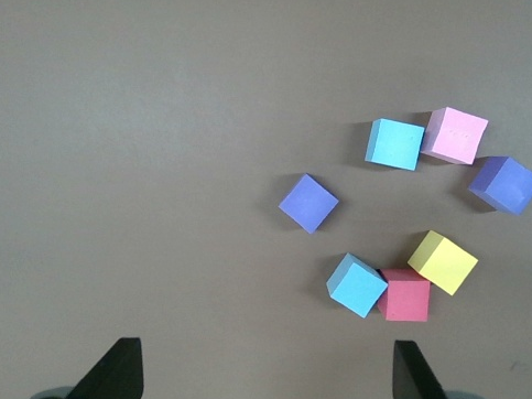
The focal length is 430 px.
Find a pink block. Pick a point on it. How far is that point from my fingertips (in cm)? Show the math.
Where the fingertips would meet: at (267, 364), depth ≈ 16.4 cm
Pink block: at (453, 132), depth ≈ 58.0 cm
Ahead = object depth − fingertip depth = 58.0 − 16.4 = 41.6 cm
Right of the fingertips ≈ 22.7 cm
Down from the fingertips ≈ -15.8 cm
Straight-line distance = √(ahead² + right² + down²) = √(41.6² + 22.7² + (-15.8)²) = 50.0 cm
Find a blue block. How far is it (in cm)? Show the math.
Pixel: (394, 140)
Edge pixels: (370, 138), (418, 149)
Apparent size = √((418 − 370)² + (149 − 138)²) = 49 px
Physical size ≈ 6.7 cm
Depth = focal length × physical size ÷ apparent size = 430 × 6.7 ÷ 49 = 58.8 cm
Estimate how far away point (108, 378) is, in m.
0.124
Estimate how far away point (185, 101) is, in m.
0.632
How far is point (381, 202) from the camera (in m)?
0.650
